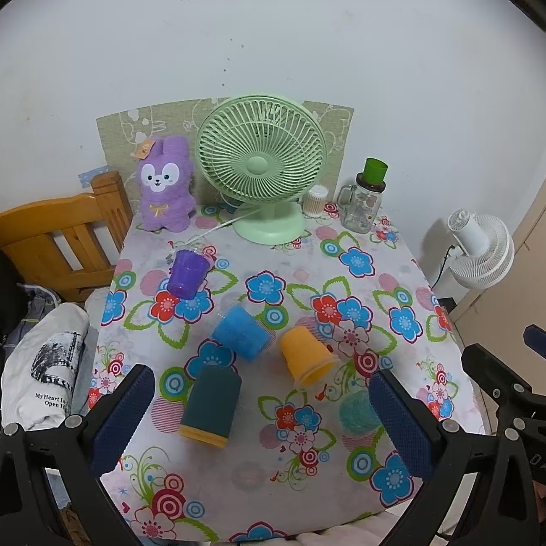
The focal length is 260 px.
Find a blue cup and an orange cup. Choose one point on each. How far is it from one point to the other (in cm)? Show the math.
Blue cup: pixel (240, 332), depth ~ 37.2 cm
Orange cup: pixel (306, 354), depth ~ 34.8 cm
Offset in the image plane ~ 9.7 cm
Depth offset = 37.2 - 34.8 = 2.4 cm
Distance = sqrt(offset in the image plane**2 + depth offset**2) = sqrt(9.7**2 + 2.4**2) = 10.0 cm
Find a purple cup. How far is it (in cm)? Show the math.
Position in the image: (187, 273)
Edges: (180, 298), (196, 252)
Apparent size = sqrt((196 - 180)**2 + (298 - 252)**2) = 49 px
Actual size ~ 8.8 cm
Distance from the camera = focal length * actual size / apparent size = 260 * 8.8 / 49 = 46.7 cm
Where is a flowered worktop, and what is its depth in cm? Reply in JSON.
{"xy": [362, 301], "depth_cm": 48.4}
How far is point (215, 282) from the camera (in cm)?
49.8
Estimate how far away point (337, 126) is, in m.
0.509
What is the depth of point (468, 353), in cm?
11.2
